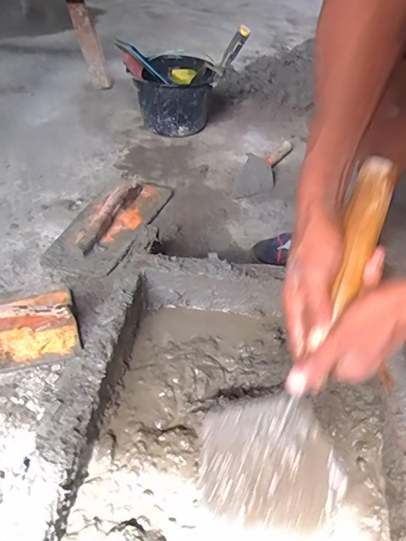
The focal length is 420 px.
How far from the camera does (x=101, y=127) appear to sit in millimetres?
1323

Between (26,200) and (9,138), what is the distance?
1.134 ft

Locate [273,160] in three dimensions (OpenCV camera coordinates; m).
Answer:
(0.199, -0.309, 1.163)

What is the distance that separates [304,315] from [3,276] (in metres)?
0.67

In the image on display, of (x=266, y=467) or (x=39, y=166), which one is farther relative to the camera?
(x=39, y=166)

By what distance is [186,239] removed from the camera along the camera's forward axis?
3.019 ft

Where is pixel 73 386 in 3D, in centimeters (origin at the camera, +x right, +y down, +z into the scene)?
(-16.1, 14.4, 52.8)

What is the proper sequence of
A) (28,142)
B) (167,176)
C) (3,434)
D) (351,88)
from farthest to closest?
1. (28,142)
2. (167,176)
3. (3,434)
4. (351,88)

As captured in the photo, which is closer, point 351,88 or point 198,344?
point 351,88

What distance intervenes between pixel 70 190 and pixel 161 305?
495 mm

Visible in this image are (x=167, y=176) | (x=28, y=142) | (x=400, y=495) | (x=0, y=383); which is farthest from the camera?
(x=28, y=142)

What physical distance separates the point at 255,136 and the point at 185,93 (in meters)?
0.26

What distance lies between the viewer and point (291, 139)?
1.26 meters

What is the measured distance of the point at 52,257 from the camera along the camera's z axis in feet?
2.81

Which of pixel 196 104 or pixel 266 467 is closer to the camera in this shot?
pixel 266 467

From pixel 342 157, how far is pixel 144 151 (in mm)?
931

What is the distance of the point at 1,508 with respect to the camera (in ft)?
1.72

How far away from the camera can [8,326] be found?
0.68m

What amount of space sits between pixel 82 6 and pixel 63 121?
1.219 ft

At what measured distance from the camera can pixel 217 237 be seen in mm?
935

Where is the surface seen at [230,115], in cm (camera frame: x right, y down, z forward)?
(9.5, -53.1, 141.7)

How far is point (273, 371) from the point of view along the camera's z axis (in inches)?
24.95

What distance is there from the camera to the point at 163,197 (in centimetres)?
102.8
